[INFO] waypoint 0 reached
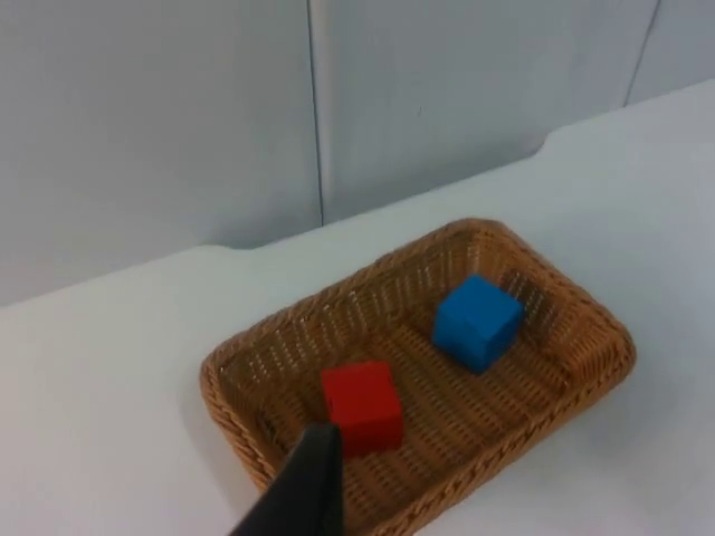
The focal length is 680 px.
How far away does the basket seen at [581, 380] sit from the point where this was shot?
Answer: around 53.7 cm
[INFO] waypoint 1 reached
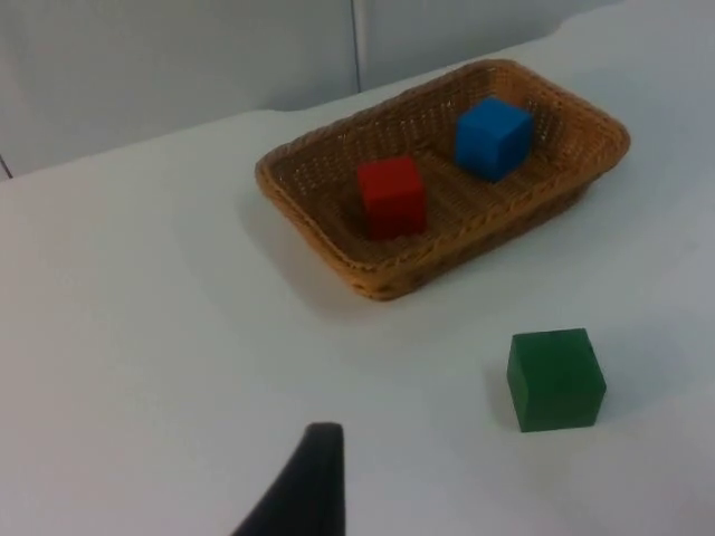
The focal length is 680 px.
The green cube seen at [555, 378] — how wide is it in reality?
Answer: around 6.5 cm
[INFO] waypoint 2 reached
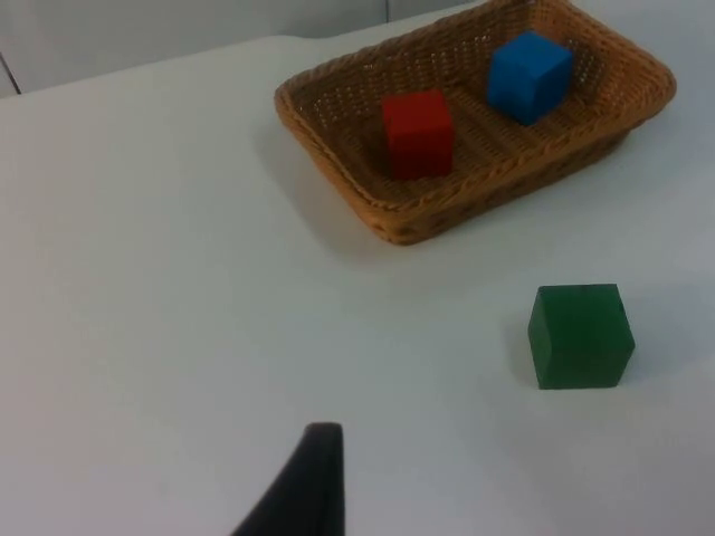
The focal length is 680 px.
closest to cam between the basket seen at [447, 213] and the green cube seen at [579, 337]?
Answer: the green cube
